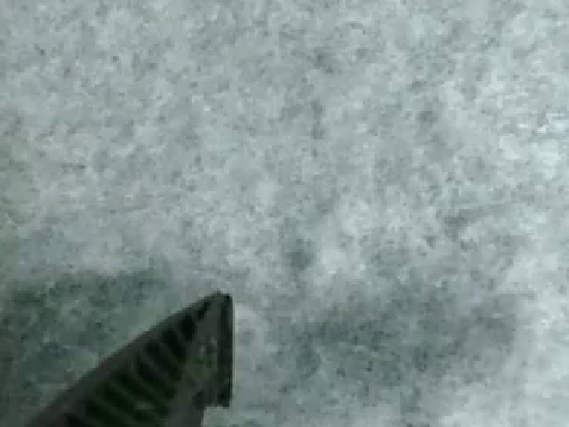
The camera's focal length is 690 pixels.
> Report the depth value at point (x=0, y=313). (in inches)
About 5.4 in from the camera.
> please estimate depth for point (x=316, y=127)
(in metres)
0.145 m.
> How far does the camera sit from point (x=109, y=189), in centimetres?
14.2 cm or so.
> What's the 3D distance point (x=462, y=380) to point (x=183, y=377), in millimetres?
About 61 mm, straight-line.
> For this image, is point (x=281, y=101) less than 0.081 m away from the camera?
No.
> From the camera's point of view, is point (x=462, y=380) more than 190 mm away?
No.
